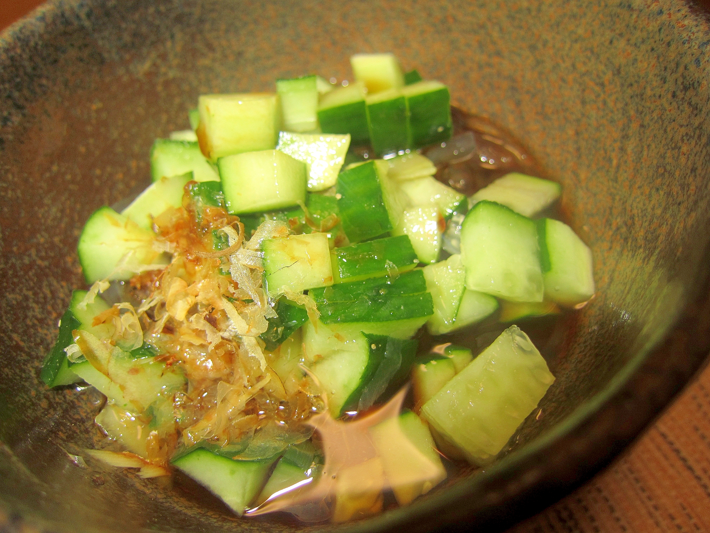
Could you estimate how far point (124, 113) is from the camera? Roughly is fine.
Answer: It's 0.12 metres away.
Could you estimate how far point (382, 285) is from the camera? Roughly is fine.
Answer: It's 0.08 metres away.
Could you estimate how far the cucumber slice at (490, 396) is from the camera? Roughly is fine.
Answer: It's 0.08 metres away.
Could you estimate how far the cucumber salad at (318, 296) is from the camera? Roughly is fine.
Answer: It's 0.08 metres away.
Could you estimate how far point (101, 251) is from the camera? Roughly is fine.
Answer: It's 0.10 metres away.
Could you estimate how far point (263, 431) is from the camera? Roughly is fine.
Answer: It's 0.09 metres away.
